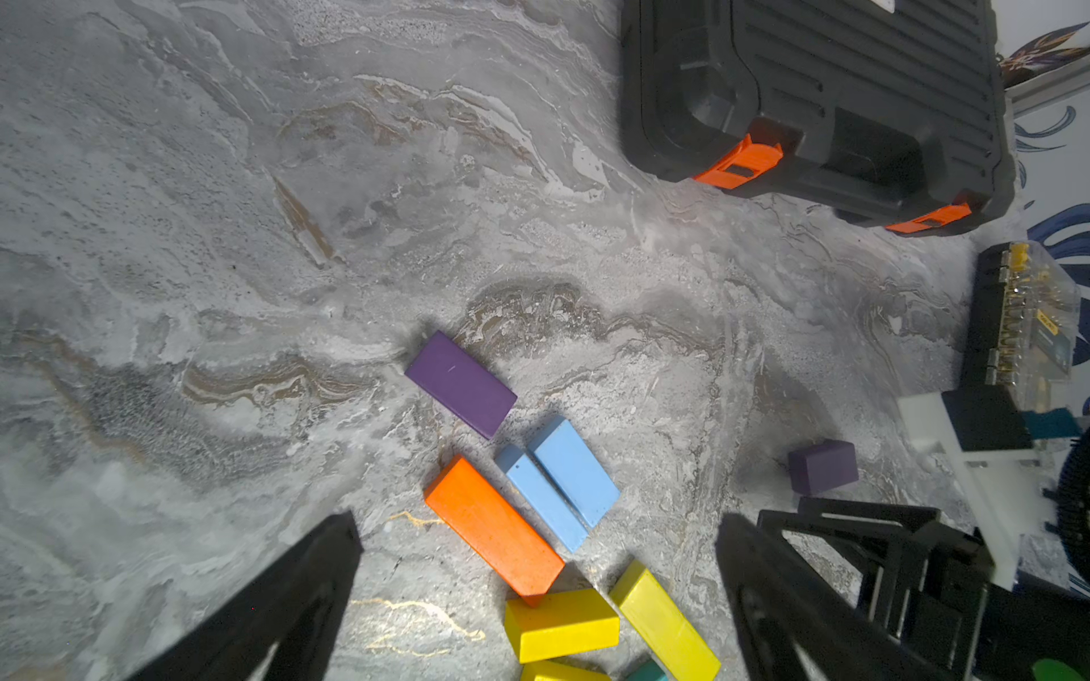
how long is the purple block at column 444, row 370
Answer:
Around 2.3 inches.
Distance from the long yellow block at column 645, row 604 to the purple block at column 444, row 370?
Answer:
Around 7.4 inches.
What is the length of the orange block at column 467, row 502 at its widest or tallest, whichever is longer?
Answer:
Around 3.5 inches.
